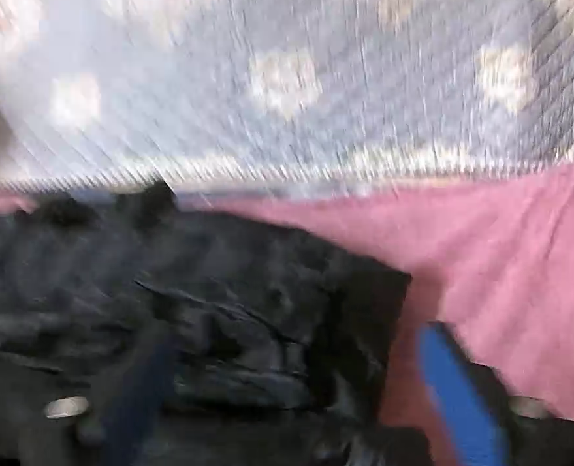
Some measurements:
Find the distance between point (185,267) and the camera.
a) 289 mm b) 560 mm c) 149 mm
a) 289 mm
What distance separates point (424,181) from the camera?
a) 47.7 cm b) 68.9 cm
a) 47.7 cm
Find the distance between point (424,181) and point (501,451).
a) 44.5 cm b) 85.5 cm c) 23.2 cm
a) 44.5 cm
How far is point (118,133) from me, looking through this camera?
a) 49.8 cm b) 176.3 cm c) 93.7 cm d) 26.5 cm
a) 49.8 cm
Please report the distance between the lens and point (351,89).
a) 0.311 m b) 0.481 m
b) 0.481 m
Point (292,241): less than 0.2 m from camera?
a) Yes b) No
b) No
